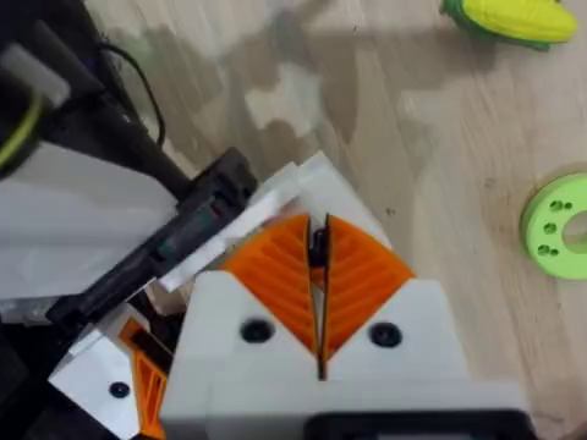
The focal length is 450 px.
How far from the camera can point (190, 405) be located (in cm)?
11.5

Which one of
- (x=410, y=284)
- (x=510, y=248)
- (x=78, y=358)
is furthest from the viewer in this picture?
(x=510, y=248)

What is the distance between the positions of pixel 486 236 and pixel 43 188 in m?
0.342

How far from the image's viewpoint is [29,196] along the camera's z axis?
0.125 meters

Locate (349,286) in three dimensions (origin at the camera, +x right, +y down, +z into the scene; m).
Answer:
(0.021, 0.025, 0.165)

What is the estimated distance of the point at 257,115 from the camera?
0.357m

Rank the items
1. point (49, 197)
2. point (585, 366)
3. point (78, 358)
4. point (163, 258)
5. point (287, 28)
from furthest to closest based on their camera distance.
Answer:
point (585, 366) → point (287, 28) → point (78, 358) → point (163, 258) → point (49, 197)

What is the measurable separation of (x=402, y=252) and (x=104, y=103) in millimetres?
276

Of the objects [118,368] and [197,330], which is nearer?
[197,330]

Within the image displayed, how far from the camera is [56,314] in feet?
0.642

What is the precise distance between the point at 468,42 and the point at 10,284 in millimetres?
319

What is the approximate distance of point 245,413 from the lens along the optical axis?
10.4cm

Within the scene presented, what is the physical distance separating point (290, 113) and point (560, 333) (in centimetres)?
31.4

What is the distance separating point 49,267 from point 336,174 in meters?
0.115

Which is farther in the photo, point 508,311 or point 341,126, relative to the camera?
point 508,311

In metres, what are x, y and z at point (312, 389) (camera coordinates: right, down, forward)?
(0.005, 0.041, 0.109)

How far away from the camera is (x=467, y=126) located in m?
0.344

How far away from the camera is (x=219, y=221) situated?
179mm

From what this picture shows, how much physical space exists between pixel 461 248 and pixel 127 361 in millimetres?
280

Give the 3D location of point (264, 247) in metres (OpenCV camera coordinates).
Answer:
(-0.011, 0.011, 0.176)

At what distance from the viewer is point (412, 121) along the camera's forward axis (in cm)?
34.7

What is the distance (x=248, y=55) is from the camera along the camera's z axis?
0.341 m

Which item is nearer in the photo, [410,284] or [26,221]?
[26,221]
